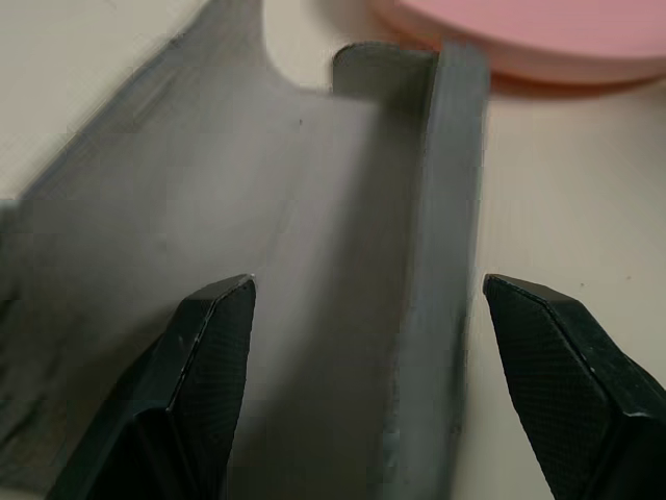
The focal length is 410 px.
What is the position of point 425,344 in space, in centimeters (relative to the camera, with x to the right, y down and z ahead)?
(1.7, 1.7, 7.7)

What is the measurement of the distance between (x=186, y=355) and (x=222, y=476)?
0.084 ft

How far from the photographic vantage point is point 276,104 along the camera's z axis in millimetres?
149

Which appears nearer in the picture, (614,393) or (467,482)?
(614,393)

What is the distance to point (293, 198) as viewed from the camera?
13.1 centimetres

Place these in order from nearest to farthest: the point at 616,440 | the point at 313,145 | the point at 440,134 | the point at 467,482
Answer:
the point at 616,440
the point at 467,482
the point at 440,134
the point at 313,145

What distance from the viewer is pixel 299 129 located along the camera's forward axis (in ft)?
0.481

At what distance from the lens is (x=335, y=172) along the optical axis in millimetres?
138

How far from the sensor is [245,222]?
0.405 feet

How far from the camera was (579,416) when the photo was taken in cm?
6.3

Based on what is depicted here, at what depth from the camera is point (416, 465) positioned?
2.64 inches

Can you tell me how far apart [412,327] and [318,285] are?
0.039 m

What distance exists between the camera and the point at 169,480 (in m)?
0.061

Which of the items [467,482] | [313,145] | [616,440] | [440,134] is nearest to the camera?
[616,440]

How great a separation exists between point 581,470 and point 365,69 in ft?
0.451

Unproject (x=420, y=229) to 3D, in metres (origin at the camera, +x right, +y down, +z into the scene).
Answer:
(0.020, -0.005, 0.094)

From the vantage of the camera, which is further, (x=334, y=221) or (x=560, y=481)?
(x=334, y=221)

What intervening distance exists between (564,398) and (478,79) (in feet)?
0.325

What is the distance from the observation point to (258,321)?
106 millimetres

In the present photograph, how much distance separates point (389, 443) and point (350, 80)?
13.1 centimetres

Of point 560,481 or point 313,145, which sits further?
point 313,145

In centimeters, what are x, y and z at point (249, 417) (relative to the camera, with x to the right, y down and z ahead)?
(-1.8, 3.6, 8.9)

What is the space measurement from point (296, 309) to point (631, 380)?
72 millimetres
